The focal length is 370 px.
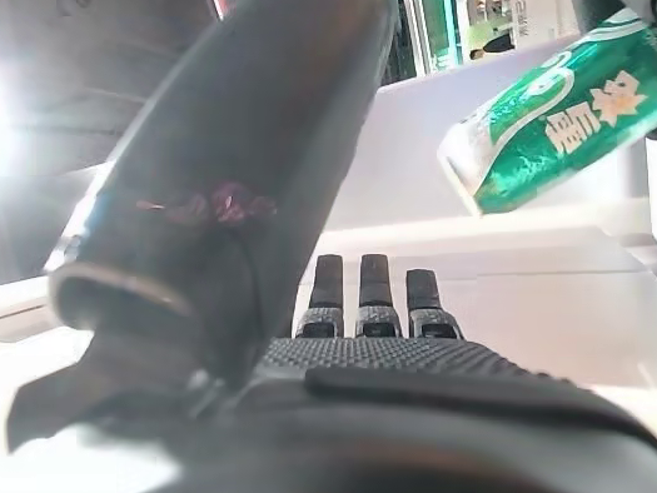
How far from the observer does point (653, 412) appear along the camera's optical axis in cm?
18.1

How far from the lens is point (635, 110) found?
19.3cm

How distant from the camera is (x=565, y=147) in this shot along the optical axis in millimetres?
202

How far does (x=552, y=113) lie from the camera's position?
0.20 metres

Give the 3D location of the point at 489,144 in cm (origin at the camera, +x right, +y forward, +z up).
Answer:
(9.1, 21.1, 5.7)

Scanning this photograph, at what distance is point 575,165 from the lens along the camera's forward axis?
20.6 cm

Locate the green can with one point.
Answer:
[568,118]

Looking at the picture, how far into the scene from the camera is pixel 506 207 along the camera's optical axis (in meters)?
0.22

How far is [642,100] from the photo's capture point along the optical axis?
19.1cm

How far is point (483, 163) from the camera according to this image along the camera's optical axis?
21.3cm
